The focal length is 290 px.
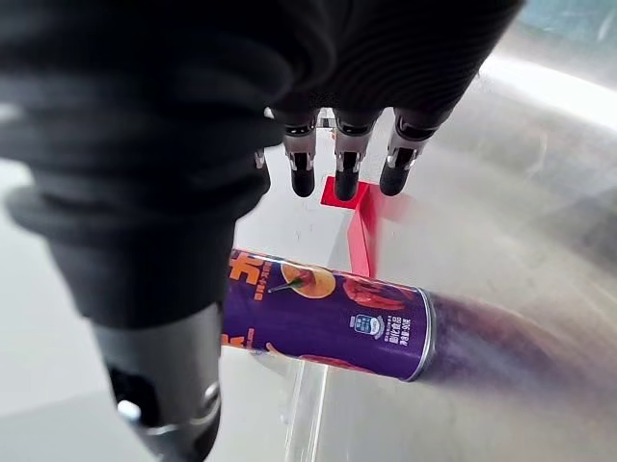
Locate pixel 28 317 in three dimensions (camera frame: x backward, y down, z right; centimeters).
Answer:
(-56.7, 14.8, -53.5)

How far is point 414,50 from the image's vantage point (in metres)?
0.065

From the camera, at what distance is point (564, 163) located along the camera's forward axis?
0.423 ft

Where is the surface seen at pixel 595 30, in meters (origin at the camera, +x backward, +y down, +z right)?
(-0.123, -0.094, 0.130)

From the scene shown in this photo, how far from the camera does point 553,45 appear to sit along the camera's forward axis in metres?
0.146

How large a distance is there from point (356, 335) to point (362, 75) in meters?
0.140

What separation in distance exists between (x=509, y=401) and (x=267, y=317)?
0.401 ft

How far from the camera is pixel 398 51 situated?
66mm

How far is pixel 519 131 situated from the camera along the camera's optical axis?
0.161 meters

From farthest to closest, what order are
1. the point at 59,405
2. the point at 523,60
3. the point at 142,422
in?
1. the point at 59,405
2. the point at 523,60
3. the point at 142,422

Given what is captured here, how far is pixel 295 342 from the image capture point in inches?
6.82

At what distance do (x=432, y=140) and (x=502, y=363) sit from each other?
0.692ft

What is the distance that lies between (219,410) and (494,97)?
235 millimetres

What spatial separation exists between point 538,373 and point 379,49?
136 millimetres

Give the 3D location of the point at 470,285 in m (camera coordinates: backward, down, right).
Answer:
(-0.171, 0.026, 0.100)

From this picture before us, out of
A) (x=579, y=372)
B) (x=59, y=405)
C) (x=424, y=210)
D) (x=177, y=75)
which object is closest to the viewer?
(x=177, y=75)

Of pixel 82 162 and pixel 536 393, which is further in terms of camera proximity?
pixel 536 393

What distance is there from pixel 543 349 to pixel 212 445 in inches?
5.09

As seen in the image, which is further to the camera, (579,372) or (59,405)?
(59,405)

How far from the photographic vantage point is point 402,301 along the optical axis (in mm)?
185

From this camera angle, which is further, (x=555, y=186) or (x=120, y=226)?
(x=555, y=186)

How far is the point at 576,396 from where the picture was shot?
101 mm

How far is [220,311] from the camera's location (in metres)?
0.066
